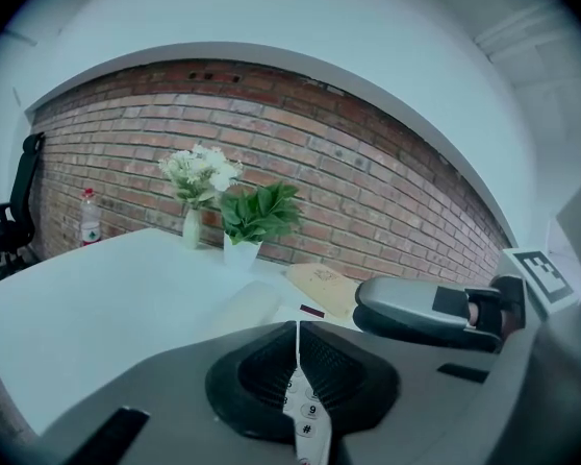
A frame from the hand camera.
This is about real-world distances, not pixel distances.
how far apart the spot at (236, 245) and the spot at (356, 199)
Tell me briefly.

45.3 centimeters or so.

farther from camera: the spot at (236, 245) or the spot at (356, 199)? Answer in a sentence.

That would be the spot at (356, 199).

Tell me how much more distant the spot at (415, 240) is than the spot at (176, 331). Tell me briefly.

Approximately 43.5 centimeters.

